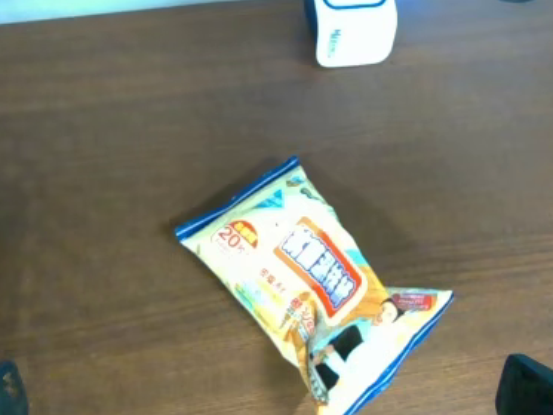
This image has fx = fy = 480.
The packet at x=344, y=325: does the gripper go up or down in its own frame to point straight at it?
down

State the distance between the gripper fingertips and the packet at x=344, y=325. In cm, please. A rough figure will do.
28 cm

